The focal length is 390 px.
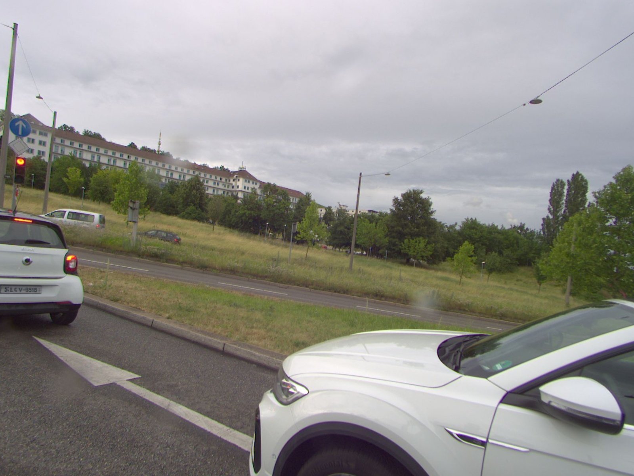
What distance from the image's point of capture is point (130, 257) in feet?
65.1

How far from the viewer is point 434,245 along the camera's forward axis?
76.0 m

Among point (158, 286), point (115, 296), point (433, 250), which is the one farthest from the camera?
point (433, 250)

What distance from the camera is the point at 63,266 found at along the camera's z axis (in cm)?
520

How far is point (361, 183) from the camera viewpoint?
4330cm

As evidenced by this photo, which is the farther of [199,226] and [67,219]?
[199,226]

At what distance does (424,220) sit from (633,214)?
49.6 metres

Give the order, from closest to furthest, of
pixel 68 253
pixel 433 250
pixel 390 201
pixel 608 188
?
pixel 68 253 < pixel 608 188 < pixel 433 250 < pixel 390 201

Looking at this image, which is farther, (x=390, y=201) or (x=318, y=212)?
(x=390, y=201)

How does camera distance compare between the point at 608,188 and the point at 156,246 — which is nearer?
the point at 156,246

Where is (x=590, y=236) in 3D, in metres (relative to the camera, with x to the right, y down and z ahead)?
(18.33, -0.11, 27.26)

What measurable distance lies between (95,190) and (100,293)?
247ft

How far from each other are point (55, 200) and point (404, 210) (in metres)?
60.7

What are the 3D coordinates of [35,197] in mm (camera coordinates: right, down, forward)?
(-45057, -6201, 60527)

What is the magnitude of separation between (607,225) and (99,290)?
31808 millimetres

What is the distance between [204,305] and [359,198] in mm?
35738

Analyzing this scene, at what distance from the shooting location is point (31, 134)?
40.2ft

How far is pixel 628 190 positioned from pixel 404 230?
48147mm

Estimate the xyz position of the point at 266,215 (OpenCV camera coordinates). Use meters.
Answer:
(-10.29, -4.44, 78.76)

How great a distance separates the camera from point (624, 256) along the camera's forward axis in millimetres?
28051

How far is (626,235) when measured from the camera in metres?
26.8

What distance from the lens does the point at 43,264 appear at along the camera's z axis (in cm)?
495

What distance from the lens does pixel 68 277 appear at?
527cm
